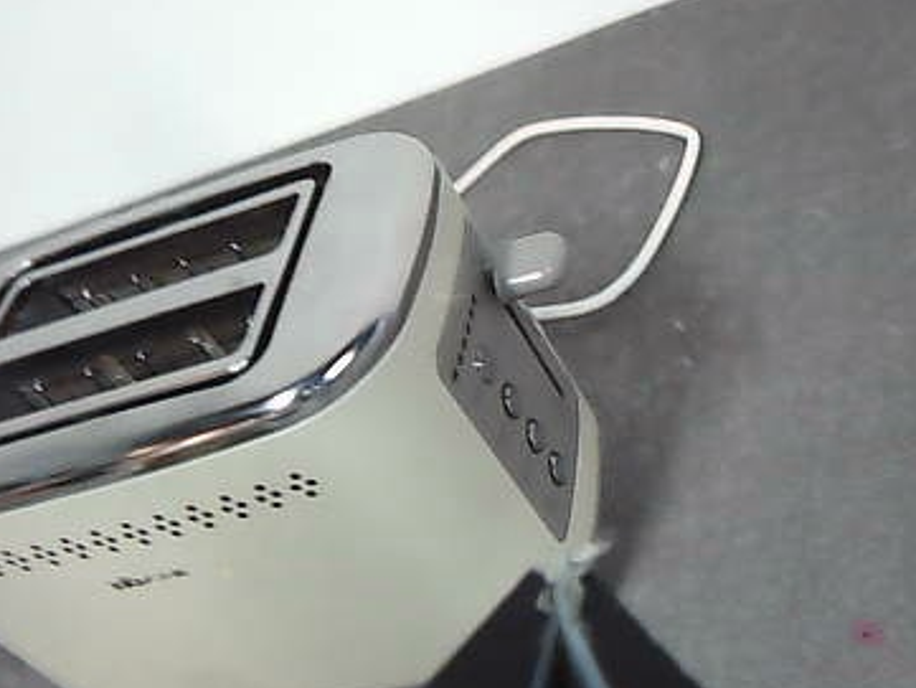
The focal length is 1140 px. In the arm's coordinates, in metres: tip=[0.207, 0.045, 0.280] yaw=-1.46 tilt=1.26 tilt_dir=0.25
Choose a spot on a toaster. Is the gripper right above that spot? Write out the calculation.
Toaster: pixel (176, 455)
Spot straight below the gripper: below the picture
Offset right in the picture ~ -0.174 m
Offset up in the picture ~ 0.170 m
Picture right, in the arm's axes = (cos(yaw), sin(yaw)) = (cos(-1.46), sin(-1.46)) = (0.111, -0.994)
Picture up, in the arm's axes = (-sin(yaw), cos(yaw)) = (0.994, 0.111)
Move = offset right * picture right + offset up * picture up = -0.174 * (0.111, -0.994) + 0.170 * (0.994, 0.111) = (0.150, 0.192) m
Goal = tip + move = (0.207, 0.045) + (0.150, 0.192) = (0.357, 0.237) m
Distance to move = sqrt(0.150**2 + 0.192**2) = 0.244 m
Lined up (within 0.02 m)? 0.244 >= 0.02, so no
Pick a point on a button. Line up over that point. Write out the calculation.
Button: pixel (534, 257)
Spot straight below the gripper: below the picture
Offset right in the picture ~ -0.070 m
Offset up in the picture ~ 0.266 m
Picture right, in the arm's axes = (cos(yaw), sin(yaw)) = (cos(-1.46), sin(-1.46)) = (0.111, -0.994)
Picture up, in the arm's axes = (-sin(yaw), cos(yaw)) = (0.994, 0.111)
Move = offset right * picture right + offset up * picture up = -0.070 * (0.111, -0.994) + 0.266 * (0.994, 0.111) = (0.257, 0.099) m
Goal = tip + move = (0.207, 0.045) + (0.257, 0.099) = (0.464, 0.144) m
Distance to move = sqrt(0.257**2 + 0.099**2) = 0.275 m
Lined up to begin with (within 0.02 m)? 0.275 >= 0.02, so no
